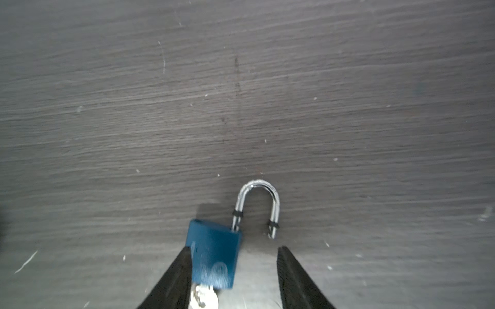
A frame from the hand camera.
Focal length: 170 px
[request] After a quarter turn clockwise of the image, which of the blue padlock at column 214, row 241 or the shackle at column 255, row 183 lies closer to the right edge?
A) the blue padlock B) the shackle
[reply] B
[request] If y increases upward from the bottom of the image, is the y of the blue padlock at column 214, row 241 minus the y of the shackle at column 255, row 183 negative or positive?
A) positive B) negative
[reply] B
